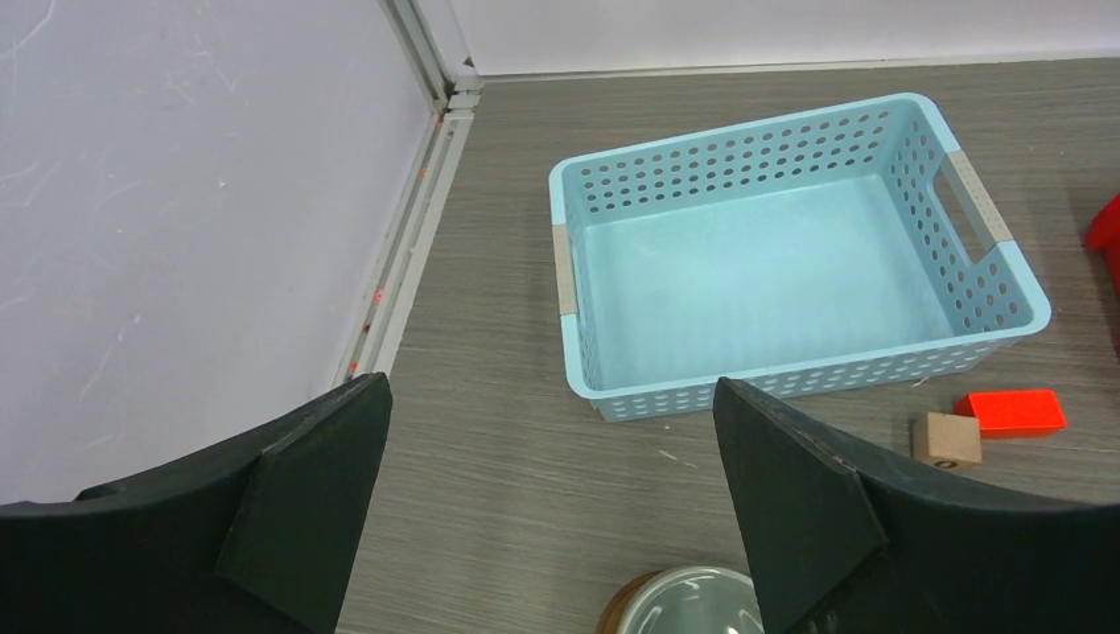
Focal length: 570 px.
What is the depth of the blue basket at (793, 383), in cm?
37.6
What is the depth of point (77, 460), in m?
0.337
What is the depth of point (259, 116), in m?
0.452
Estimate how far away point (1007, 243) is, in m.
0.362
